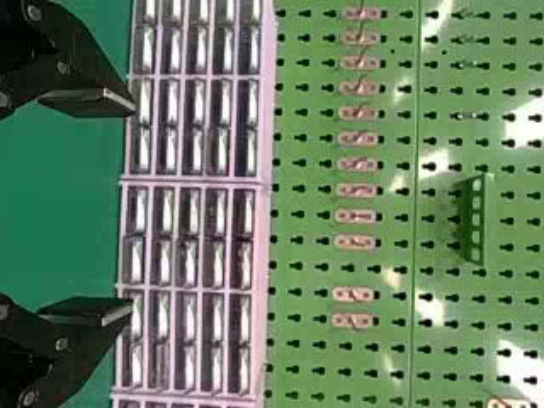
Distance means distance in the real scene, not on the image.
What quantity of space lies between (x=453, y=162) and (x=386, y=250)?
211 mm

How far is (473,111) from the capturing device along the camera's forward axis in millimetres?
679

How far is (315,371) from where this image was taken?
0.699 m

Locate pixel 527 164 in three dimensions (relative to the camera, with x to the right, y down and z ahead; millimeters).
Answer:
(485, -76, 663)

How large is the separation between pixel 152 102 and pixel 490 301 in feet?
2.274

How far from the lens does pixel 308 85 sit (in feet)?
2.362

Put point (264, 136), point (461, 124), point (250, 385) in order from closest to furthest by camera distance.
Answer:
point (250, 385) < point (264, 136) < point (461, 124)

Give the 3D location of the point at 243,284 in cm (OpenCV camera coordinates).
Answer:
(-4.2, 12.2, 55.7)

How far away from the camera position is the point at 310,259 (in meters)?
0.701

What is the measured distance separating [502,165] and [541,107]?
134mm

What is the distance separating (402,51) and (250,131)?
36.4 centimetres

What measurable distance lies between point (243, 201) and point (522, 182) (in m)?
0.527

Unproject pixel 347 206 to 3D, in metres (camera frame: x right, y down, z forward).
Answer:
(0.146, 0.005, 0.698)

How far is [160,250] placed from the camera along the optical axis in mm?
577

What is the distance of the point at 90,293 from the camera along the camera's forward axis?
54.0 cm

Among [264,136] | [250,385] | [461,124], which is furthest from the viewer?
[461,124]

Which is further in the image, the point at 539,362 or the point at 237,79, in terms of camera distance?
the point at 539,362

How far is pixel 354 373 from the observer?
0.684 metres

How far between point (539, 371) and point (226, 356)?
580 mm

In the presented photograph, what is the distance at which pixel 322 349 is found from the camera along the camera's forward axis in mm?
692

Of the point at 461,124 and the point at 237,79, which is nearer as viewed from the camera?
the point at 237,79

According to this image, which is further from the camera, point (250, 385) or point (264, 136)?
point (264, 136)

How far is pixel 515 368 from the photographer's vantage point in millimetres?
652
